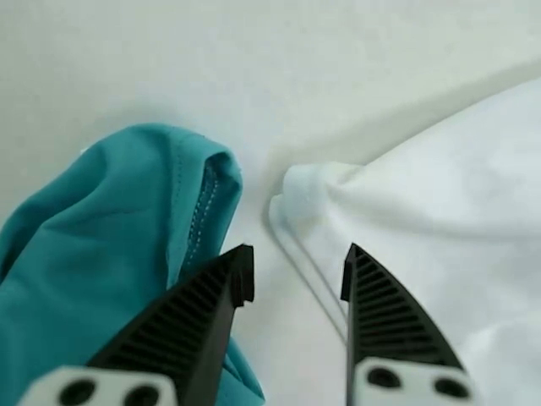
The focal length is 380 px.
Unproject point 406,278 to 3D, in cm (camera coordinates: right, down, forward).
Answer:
(5.8, 3.3, 16.5)

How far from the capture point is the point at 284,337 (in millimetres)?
180

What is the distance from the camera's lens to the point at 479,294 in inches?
6.53

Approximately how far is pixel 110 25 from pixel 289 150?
0.244 ft

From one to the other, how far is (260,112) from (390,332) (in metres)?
0.087

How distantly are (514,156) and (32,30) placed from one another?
0.177 meters

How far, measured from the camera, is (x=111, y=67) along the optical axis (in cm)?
13.3

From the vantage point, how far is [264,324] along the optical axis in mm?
177

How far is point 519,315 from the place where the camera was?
0.560 feet

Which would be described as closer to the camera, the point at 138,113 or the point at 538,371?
the point at 138,113

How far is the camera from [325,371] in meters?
0.187

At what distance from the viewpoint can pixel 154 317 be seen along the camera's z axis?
0.301 ft

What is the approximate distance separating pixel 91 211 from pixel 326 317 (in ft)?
0.358

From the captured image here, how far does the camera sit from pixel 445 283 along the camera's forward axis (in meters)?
0.165

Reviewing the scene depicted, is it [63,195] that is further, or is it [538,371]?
[538,371]

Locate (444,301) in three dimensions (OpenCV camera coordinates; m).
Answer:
(0.076, 0.043, 0.168)

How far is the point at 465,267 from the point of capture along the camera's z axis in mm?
162

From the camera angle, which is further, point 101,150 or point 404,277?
point 404,277

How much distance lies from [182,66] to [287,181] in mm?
56

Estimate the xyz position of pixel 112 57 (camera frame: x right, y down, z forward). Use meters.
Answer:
(-0.055, -0.050, 0.132)

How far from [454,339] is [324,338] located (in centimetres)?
5.8
